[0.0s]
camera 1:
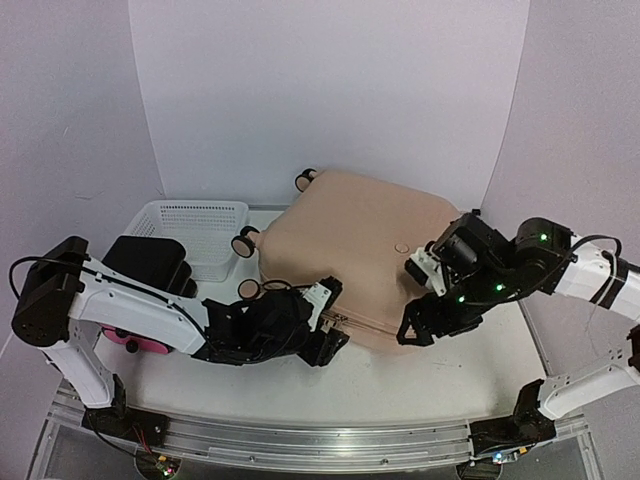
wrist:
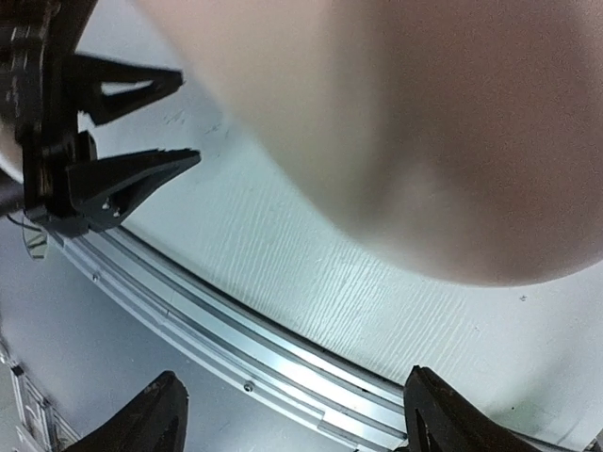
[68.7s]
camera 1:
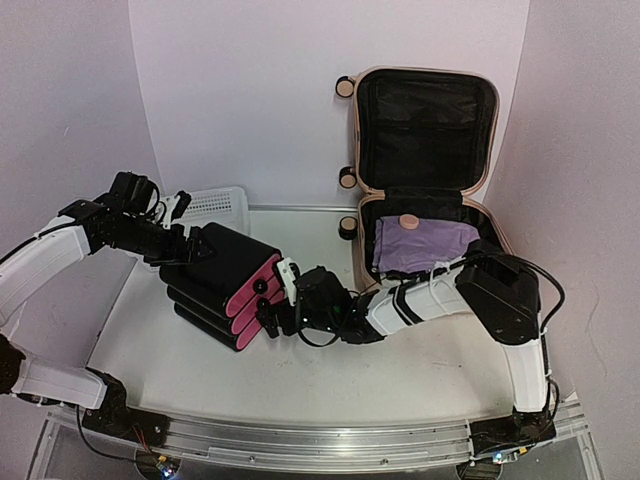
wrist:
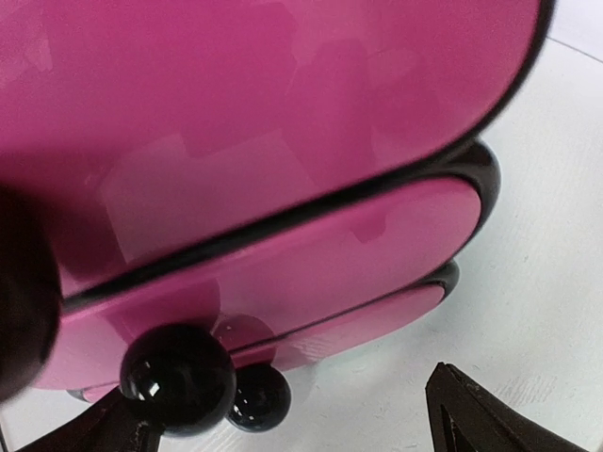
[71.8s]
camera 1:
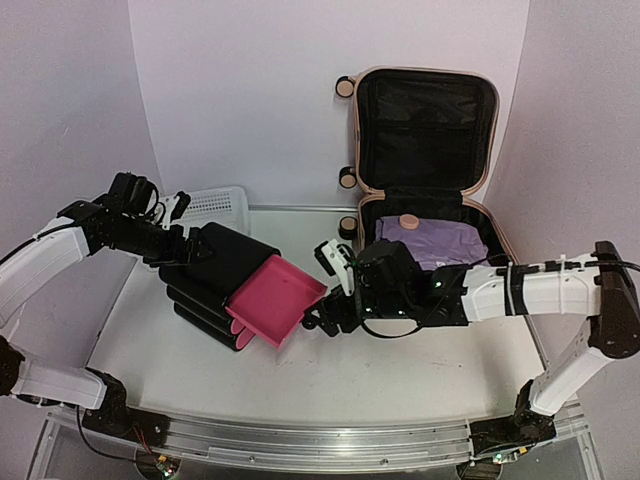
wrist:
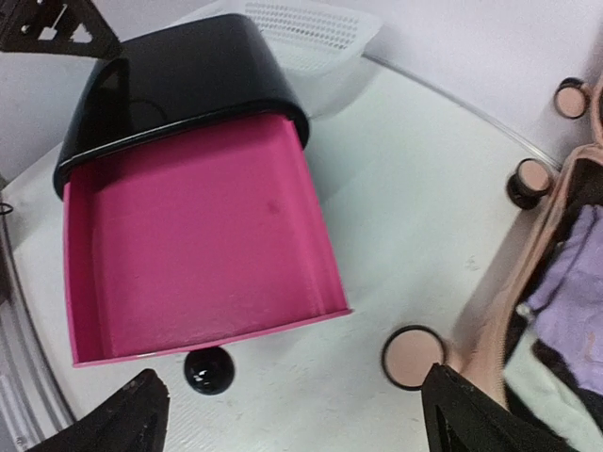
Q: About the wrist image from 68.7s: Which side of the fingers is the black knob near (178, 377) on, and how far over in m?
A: Left by 0.03 m
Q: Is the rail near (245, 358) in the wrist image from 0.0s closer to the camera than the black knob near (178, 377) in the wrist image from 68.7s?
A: No
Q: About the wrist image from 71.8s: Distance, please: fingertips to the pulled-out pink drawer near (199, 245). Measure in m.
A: ~0.14 m
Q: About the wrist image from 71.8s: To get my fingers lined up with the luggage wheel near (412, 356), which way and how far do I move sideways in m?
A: Right by 0.09 m
